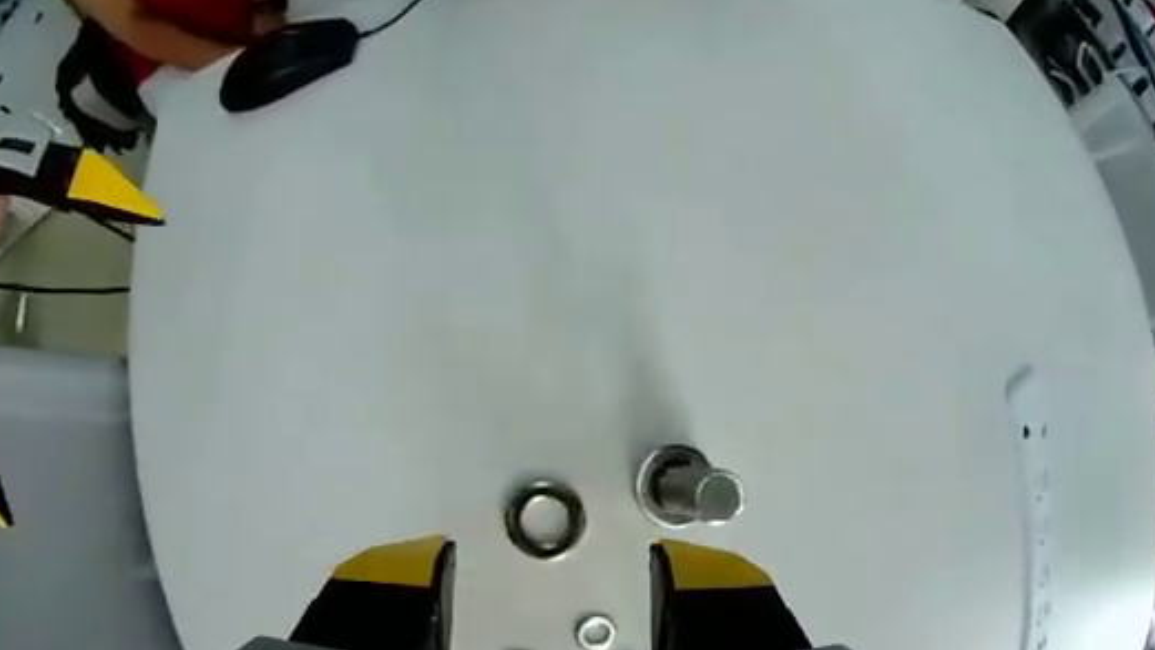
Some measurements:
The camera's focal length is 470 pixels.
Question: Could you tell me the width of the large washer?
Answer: 1.4 inches

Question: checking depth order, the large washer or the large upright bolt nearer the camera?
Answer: the large upright bolt

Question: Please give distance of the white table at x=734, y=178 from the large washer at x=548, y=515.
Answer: 8.1 inches

